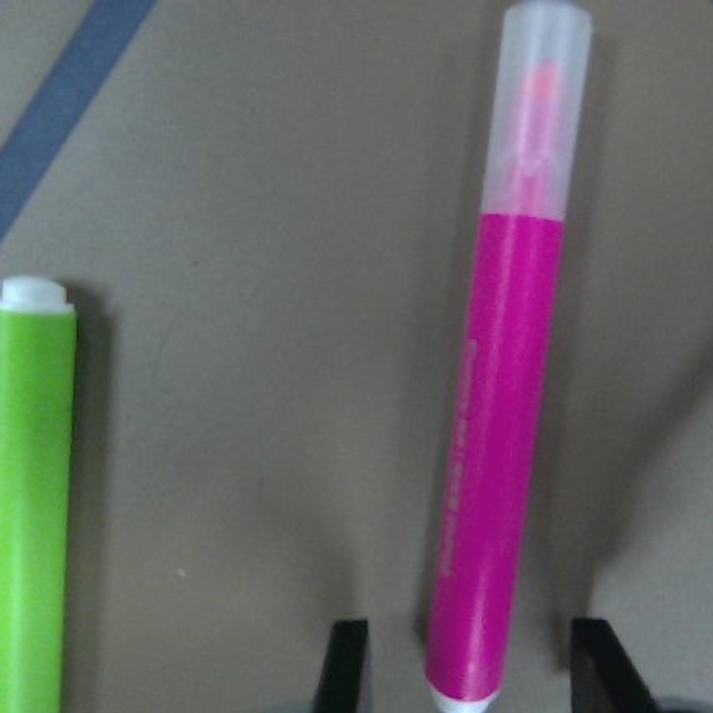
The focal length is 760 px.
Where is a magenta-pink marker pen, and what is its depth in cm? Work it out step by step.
Location: (545, 41)
Endpoints: (462, 352), (544, 363)
Span in the image = sqrt((544 - 462)^2 + (363 - 352)^2) = 83 px
Actual span ≈ 1.5 cm
Distance from the camera = focal length * actual span / span in the image = 760 * 1.5 / 83 = 13.7 cm
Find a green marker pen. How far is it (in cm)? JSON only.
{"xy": [30, 317], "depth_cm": 14.2}
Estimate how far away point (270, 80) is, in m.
0.14
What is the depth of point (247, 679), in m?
0.17
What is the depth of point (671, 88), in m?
0.14
